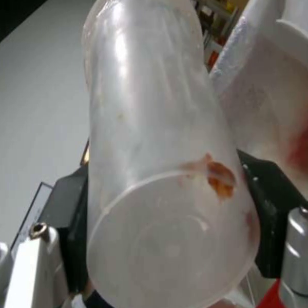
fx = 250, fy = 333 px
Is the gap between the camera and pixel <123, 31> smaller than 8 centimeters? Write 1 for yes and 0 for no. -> 0
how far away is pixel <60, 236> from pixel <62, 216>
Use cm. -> roughly 0.6 centimeters
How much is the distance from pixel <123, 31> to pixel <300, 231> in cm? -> roughly 9.7 centimeters
